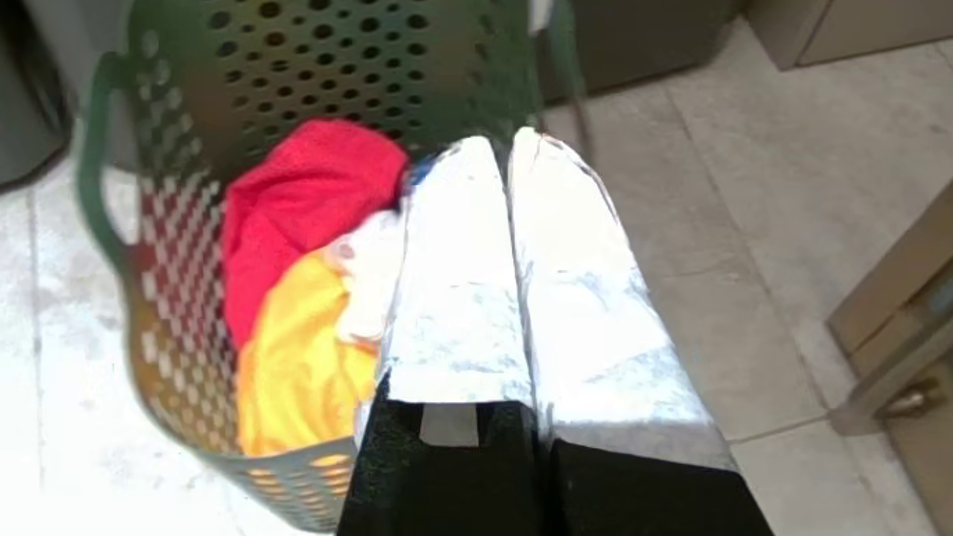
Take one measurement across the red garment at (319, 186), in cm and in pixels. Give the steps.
Physical span ~ 17.9 cm
Endpoints: (224, 276), (377, 132)
Span in pixels = sqrt((377 - 224)**2 + (276 - 132)**2) = 210 px
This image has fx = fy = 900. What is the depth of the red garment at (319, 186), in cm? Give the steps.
Distance = focal length * physical span / span in pixels = 900 * 17.9 / 210 = 76.7 cm
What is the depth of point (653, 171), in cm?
91.0
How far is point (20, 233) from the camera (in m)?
0.86
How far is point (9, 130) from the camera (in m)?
0.82
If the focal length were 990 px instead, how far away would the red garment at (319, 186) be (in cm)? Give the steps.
Distance = focal length * physical span / span in pixels = 990 * 17.9 / 210 = 84.4 cm
